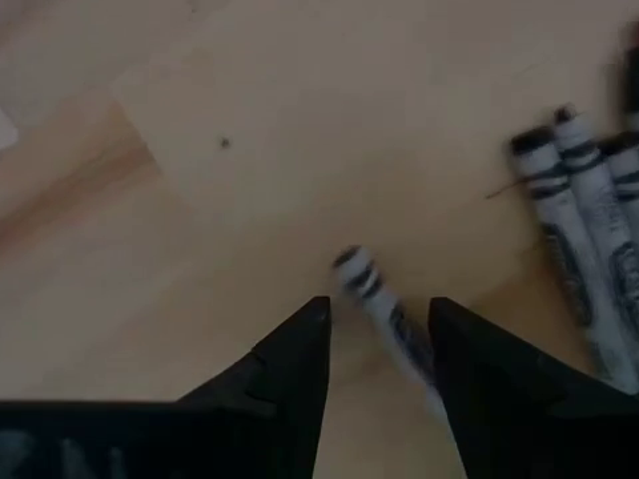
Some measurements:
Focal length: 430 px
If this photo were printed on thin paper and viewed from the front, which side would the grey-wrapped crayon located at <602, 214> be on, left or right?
Right
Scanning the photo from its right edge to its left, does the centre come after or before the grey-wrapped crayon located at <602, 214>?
After
